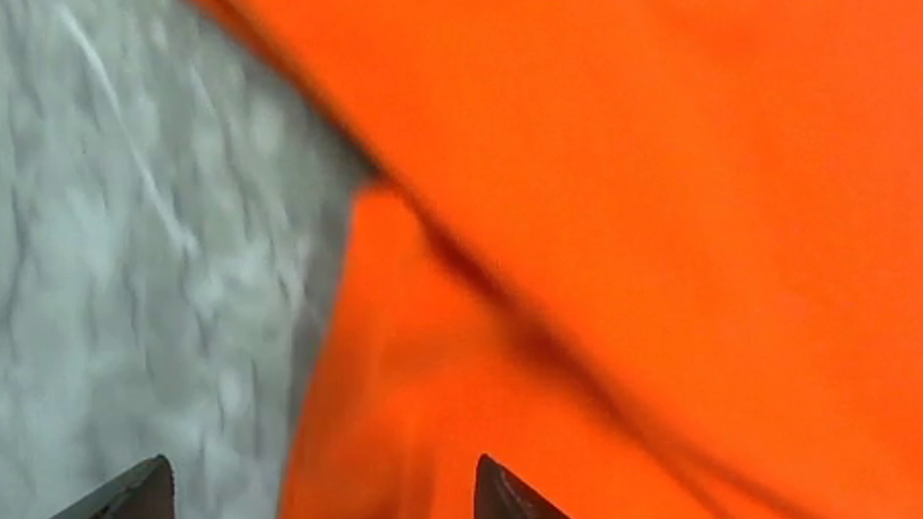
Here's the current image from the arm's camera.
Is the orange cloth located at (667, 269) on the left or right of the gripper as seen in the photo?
right
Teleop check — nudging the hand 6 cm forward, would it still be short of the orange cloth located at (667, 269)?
no
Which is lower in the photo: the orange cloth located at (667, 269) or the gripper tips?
the gripper tips
